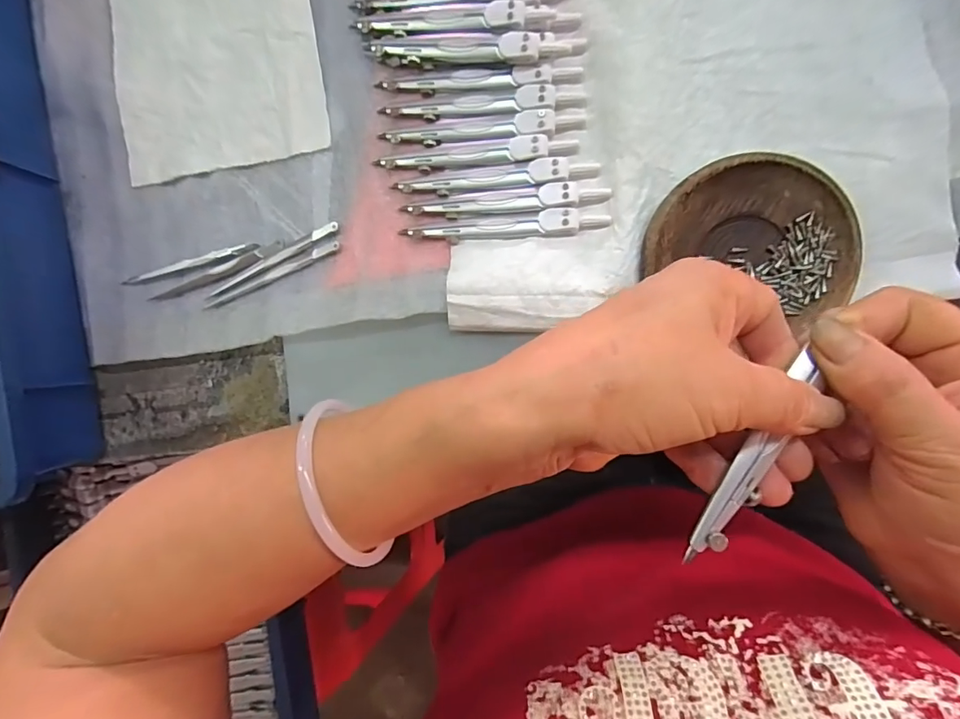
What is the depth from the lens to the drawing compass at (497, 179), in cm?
30.4
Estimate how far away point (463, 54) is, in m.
0.291
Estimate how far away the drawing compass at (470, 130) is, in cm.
30.5
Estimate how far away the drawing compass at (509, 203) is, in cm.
30.2
